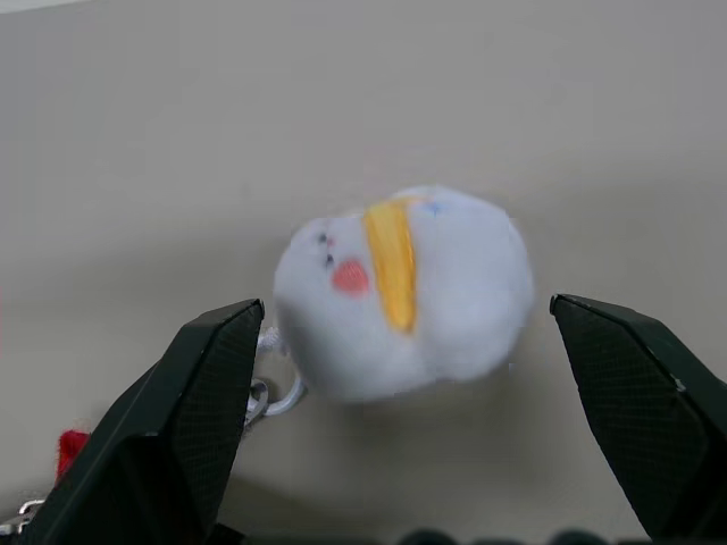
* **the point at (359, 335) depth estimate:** 11 cm
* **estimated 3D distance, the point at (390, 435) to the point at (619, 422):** 5 cm
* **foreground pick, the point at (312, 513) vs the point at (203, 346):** The point at (203, 346)
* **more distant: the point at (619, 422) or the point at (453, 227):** The point at (453, 227)
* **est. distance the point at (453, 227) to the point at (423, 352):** 3 cm
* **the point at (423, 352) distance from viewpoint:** 11 cm
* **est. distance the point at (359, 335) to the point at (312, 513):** 5 cm
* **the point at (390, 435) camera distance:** 11 cm
